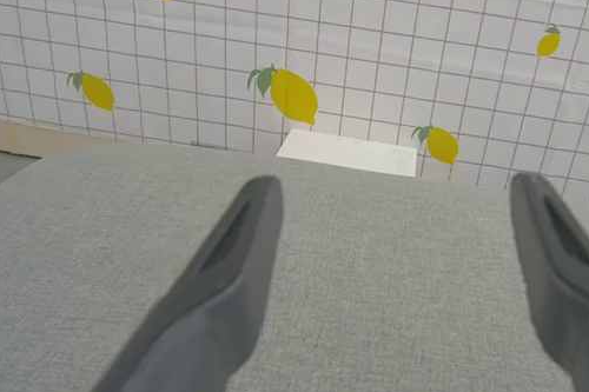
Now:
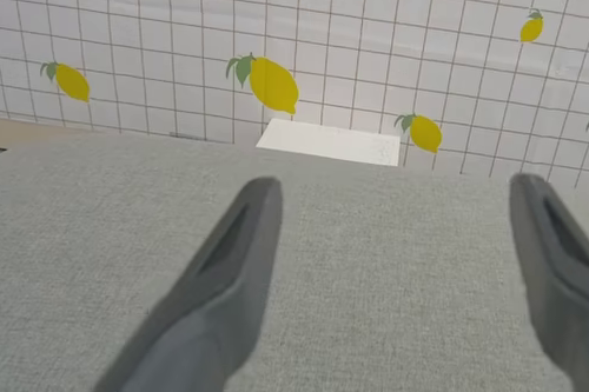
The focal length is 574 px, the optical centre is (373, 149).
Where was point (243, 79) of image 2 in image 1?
[264, 90]
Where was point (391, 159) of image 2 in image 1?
[409, 170]
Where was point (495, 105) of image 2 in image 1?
[511, 118]
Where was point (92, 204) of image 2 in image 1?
[130, 210]
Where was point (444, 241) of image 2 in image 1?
[468, 251]
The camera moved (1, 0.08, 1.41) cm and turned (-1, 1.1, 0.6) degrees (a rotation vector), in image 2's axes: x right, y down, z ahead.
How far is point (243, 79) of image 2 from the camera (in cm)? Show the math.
Same point in image 1: (264, 90)
Lens distortion: small
Without the rotation = (264, 90) rotated by (1, -1.1, -0.6) degrees = (252, 81)
Parallax in x = 252 − 243 = 9 px, too small to triangulate
Depth ≈ 94.0 cm
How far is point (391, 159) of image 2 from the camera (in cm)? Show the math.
Same point in image 1: (409, 170)
Lens distortion: small
Without the rotation = (409, 170) rotated by (1, -1.1, -0.6) degrees = (398, 160)
Parallax in x = 398 − 391 = 7 px, too small to triangulate
Depth ≈ 88.9 cm
